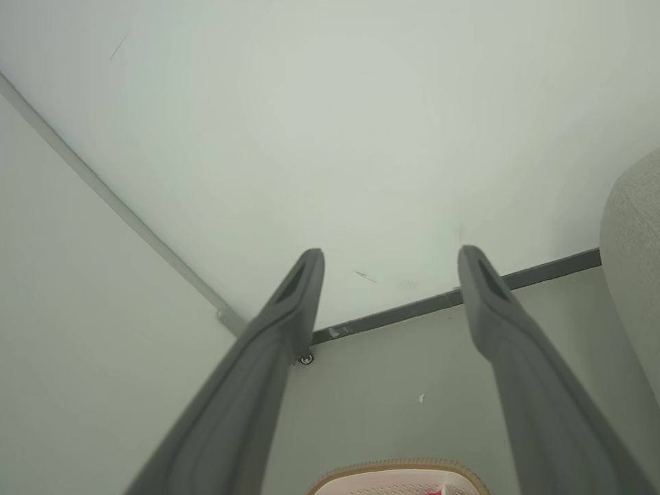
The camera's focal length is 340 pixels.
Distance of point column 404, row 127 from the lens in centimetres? It's about 59.4 cm away.
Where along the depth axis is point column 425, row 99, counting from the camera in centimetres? Approximately 55.6 cm.
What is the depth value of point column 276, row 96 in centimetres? 63.3 cm or so.
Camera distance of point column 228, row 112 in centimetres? Depth: 67.9 cm.
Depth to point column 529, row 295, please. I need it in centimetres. It's about 69.9 cm away.
